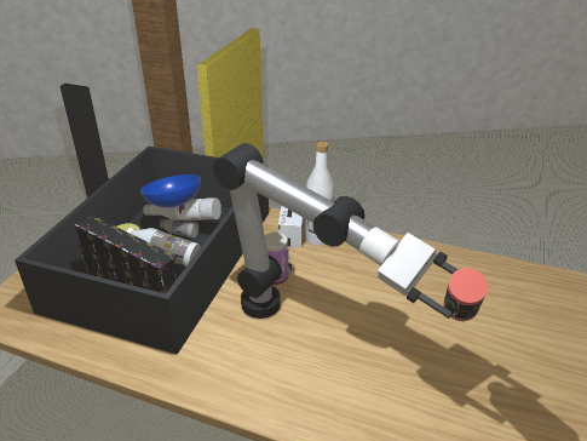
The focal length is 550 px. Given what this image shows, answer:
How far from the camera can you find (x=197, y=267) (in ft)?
4.12

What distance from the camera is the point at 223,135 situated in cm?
267.9

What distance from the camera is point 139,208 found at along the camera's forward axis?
5.582 ft

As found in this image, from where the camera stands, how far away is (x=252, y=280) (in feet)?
4.17

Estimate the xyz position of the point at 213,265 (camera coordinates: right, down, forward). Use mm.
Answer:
(-197, 112, 1345)

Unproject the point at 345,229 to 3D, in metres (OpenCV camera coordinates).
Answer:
(0.100, 0.018, 1.066)

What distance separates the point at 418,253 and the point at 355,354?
0.33m

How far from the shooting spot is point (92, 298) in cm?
122.1

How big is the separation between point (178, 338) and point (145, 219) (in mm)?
552

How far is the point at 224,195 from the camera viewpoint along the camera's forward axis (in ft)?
5.59

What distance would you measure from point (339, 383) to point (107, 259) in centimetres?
60.9

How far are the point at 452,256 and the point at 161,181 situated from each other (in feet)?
2.78

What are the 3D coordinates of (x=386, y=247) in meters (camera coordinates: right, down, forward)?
(0.174, 0.051, 1.040)

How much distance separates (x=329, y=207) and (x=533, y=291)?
0.66 m

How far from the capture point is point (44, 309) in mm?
1310

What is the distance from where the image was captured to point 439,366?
121.9 cm

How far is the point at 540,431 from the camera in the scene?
109.0 cm

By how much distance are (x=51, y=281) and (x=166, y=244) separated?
283mm
